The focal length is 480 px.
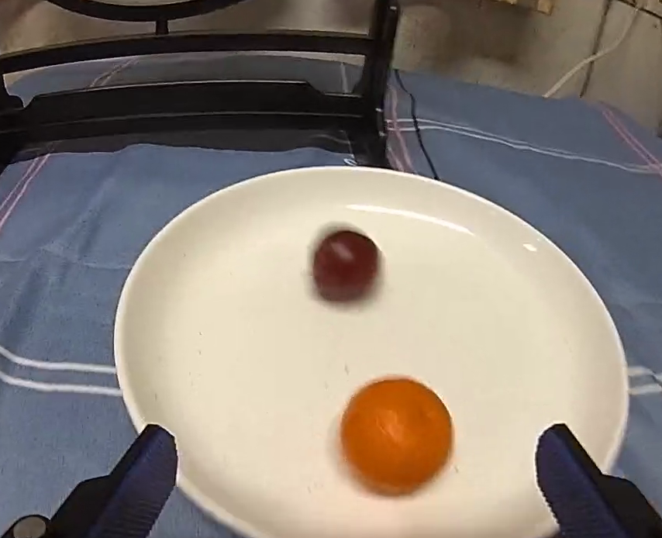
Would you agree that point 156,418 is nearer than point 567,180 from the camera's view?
Yes

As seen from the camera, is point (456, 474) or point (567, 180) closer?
point (456, 474)

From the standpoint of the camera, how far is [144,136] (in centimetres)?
39.2

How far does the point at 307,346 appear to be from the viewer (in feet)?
0.789

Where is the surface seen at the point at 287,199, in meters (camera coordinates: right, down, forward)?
(-0.028, -0.044, 0.302)

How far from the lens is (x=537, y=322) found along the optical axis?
10.30 inches

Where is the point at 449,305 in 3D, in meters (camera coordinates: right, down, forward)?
(0.069, 0.021, 0.271)

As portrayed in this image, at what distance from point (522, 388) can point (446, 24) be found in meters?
0.969

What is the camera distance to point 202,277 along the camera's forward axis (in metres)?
0.259

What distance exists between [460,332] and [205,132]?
0.287m

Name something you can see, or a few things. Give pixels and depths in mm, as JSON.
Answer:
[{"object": "plate", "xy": [223, 336], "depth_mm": 238}]

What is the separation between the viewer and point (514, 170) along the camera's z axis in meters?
0.422

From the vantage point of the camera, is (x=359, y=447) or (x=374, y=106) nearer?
(x=359, y=447)

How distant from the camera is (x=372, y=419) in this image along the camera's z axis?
6.54 inches

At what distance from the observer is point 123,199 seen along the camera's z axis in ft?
1.059

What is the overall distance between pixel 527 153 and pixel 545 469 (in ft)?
1.410

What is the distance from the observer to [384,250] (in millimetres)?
296

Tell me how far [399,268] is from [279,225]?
0.079 meters
